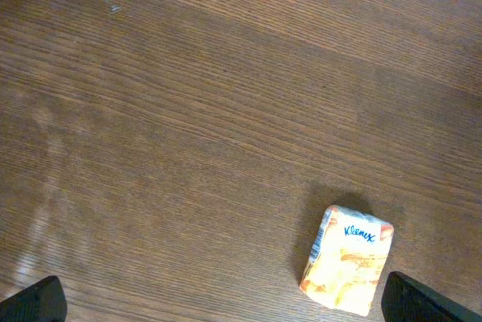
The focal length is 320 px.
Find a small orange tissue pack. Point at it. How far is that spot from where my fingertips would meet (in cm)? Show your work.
Where the fingertips would meet: pixel (223, 292), depth ≈ 9.5 cm
Small orange tissue pack: pixel (351, 244), depth ≈ 25.0 cm
Forward = object depth − fingertip depth = 25.0 − 9.5 = 15.5 cm
Right of the fingertips ≈ 9.9 cm
Down from the fingertips ≈ 1.7 cm
Straight-line distance = √(forward² + right² + down²) = √(15.5² + 9.9² + 1.7²) = 18.5 cm
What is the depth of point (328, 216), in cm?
25.7
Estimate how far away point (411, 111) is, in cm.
28.0
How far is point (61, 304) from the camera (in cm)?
9.4
